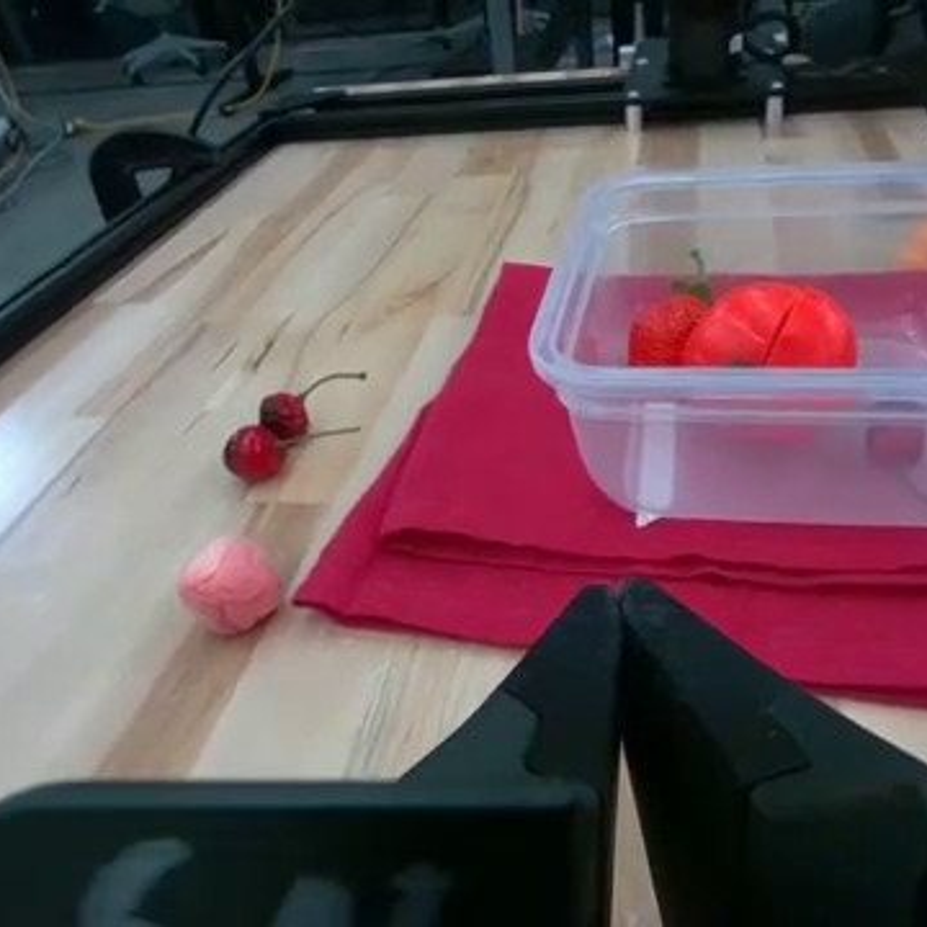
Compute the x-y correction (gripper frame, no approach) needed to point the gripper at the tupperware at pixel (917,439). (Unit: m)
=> right by 0.104 meters, down by 0.021 meters
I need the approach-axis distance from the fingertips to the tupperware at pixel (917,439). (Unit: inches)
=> about 5.5 inches
